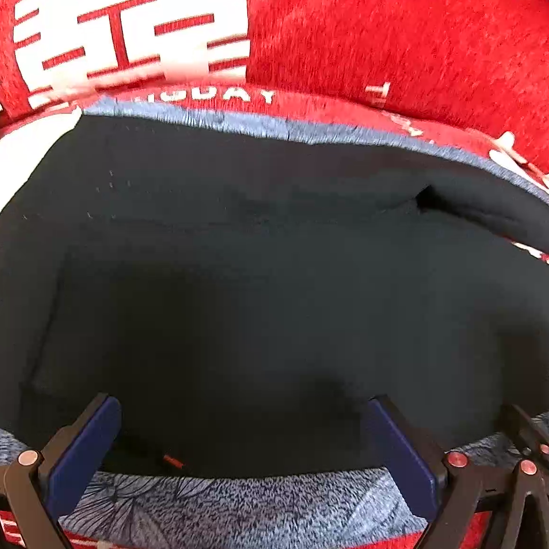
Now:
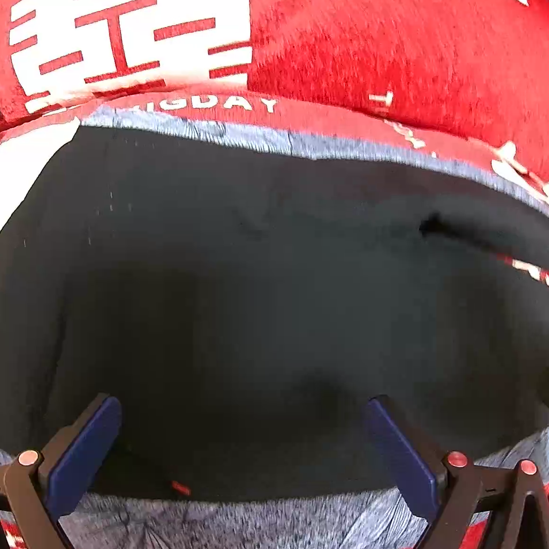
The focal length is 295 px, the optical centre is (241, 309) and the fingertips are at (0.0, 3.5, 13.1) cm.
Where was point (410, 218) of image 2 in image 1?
[407, 196]
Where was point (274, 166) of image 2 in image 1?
[271, 151]
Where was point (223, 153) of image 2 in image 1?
[221, 139]
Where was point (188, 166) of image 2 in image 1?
[188, 150]
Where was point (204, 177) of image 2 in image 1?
[204, 160]
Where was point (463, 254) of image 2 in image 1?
[462, 233]
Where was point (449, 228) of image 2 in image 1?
[446, 207]
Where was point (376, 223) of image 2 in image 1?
[373, 202]
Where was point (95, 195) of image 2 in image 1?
[97, 177]
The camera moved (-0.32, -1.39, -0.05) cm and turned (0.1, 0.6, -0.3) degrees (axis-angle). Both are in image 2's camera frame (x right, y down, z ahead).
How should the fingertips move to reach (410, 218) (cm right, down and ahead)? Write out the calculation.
In image 1: (407, 196)
Lens distortion: too large to triangulate
Depth ~ 16.1 cm
Right of the camera ~ 10.9 cm
Down from the camera ~ -5.8 cm
From the fingertips = (right, down, depth) - fingertips = (10.9, -5.8, 16.1) - (0.0, 3.5, 13.1) = (10.9, -9.3, 3.0) cm
Is that point where the fingertips would close? no
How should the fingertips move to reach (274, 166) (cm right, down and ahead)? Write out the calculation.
In image 1: (271, 151)
Lens distortion: too large to triangulate
Depth ~ 19.6 cm
Right of the camera ~ 2.4 cm
Down from the camera ~ -10.4 cm
From the fingertips = (right, down, depth) - fingertips = (2.4, -10.4, 19.6) - (0.0, 3.5, 13.1) = (2.4, -13.9, 6.5) cm
Is that point where the fingertips would close? no
